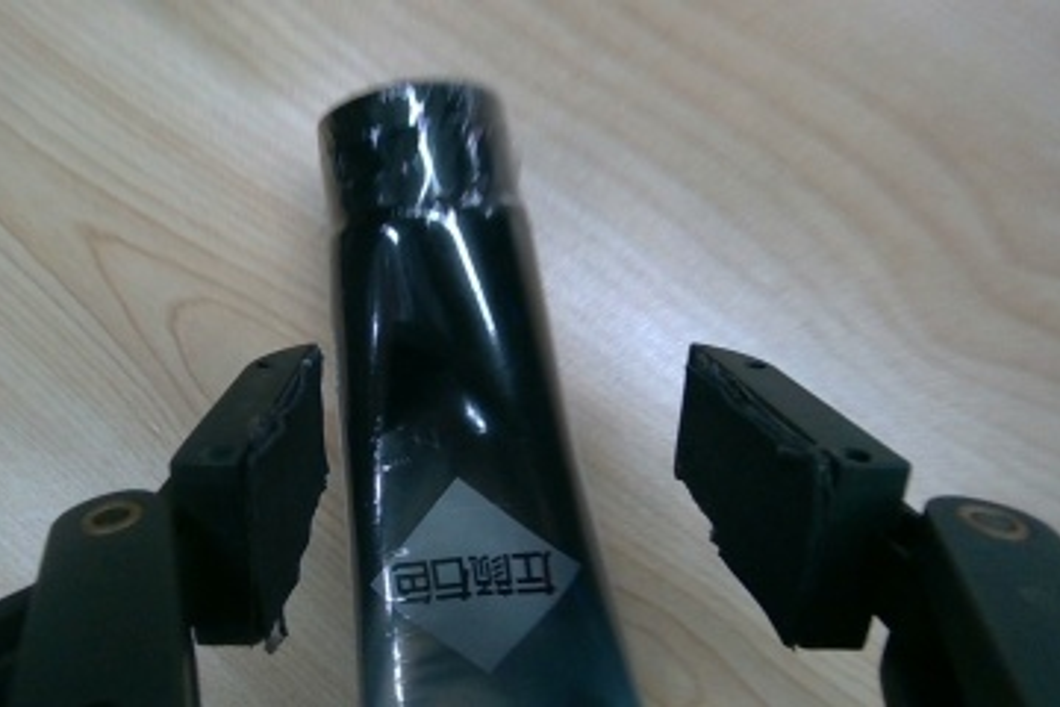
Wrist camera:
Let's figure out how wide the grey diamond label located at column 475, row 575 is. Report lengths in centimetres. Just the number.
2.6
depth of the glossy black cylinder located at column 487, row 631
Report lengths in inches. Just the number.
4.2
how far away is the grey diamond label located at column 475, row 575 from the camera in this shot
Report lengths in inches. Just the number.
4.3
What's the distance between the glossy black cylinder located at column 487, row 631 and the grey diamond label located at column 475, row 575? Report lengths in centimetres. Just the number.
0.9
